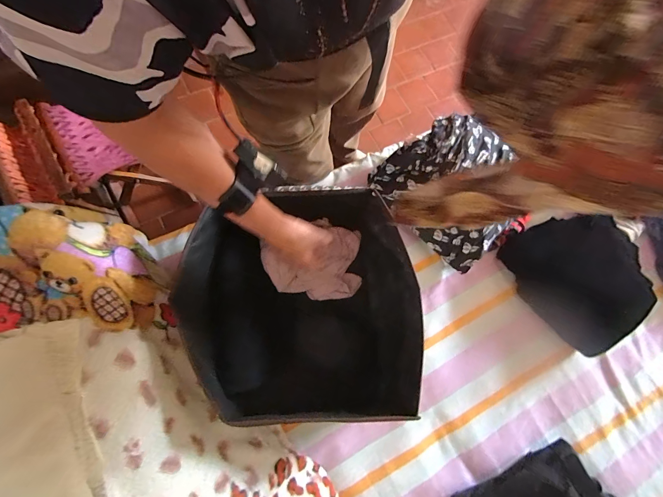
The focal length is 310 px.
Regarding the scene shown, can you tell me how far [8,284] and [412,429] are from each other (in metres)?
0.687

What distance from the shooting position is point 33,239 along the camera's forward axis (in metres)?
0.418

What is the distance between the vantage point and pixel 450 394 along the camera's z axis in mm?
649

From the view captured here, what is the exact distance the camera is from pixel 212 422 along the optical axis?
19.12 inches

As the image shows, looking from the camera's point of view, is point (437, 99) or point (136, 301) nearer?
point (136, 301)

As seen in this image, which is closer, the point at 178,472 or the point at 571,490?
the point at 178,472

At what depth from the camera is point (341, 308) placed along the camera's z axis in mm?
720

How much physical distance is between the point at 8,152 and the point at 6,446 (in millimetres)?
850

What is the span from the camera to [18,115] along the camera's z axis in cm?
82.1

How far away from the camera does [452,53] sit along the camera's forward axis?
1.498 meters

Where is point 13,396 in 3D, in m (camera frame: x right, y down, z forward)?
(-0.320, 0.148, 0.313)

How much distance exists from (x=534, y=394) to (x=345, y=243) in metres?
0.516

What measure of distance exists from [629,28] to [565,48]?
43 mm

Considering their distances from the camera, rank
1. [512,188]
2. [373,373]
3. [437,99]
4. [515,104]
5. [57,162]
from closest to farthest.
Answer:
[515,104] < [512,188] < [373,373] < [57,162] < [437,99]

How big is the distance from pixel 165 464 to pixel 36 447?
15.1cm

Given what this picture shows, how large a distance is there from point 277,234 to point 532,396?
0.648 metres

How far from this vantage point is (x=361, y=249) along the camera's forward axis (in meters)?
0.685

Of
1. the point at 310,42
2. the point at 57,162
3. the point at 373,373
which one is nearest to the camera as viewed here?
the point at 310,42

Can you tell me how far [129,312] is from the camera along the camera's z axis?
0.470 metres

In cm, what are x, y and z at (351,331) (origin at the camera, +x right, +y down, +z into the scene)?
(4.4, 18.4, 68.7)

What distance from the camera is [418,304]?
1.677ft

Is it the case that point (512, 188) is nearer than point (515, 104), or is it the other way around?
point (515, 104)

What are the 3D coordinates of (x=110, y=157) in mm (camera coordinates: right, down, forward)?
(-619, -253, 872)
